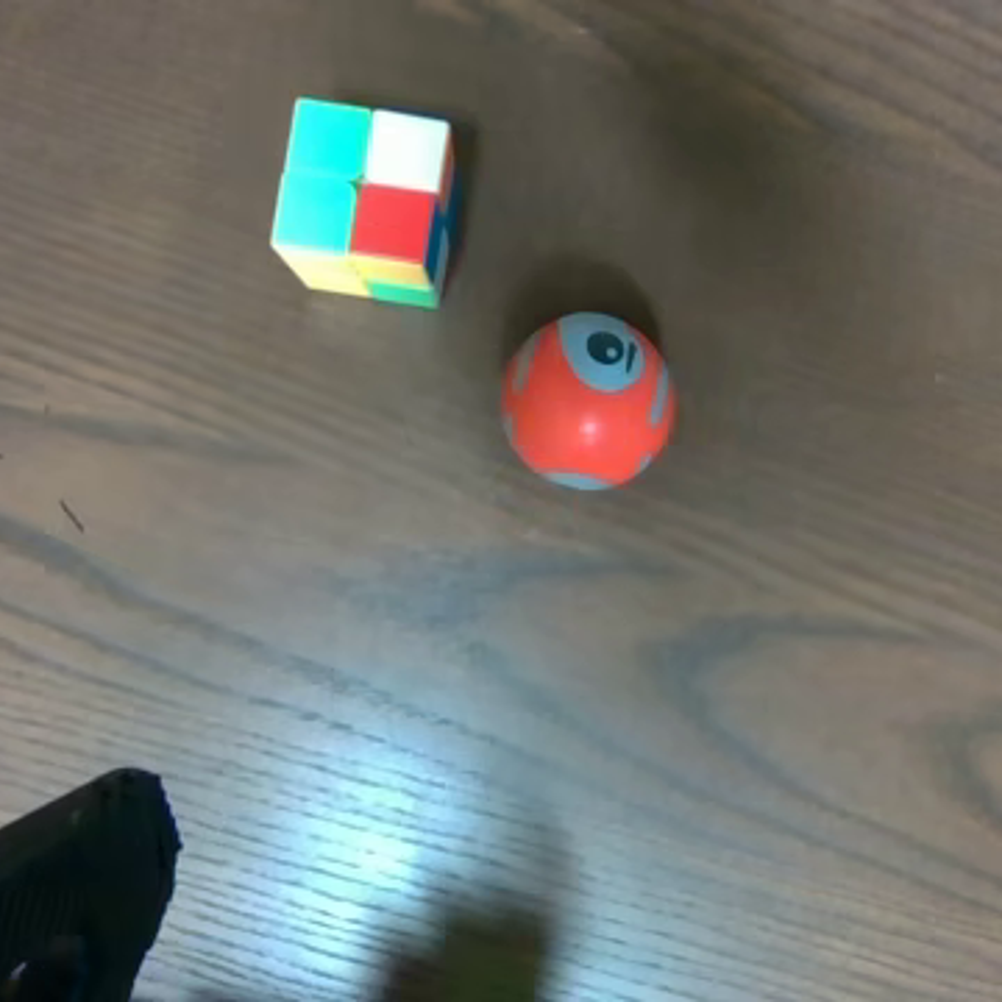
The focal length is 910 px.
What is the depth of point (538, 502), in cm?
33.6
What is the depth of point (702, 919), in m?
0.334
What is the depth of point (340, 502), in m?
0.330
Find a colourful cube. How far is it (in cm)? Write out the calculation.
Pixel: (360, 235)
Edges: (352, 293), (383, 112)
Size in pixels = √((383 - 352)² + (293 - 112)²) = 184 px
Real size ≈ 6.0 cm
Depth = focal length × real size / size in pixels = 910 × 6.0 / 184 = 29.7 cm
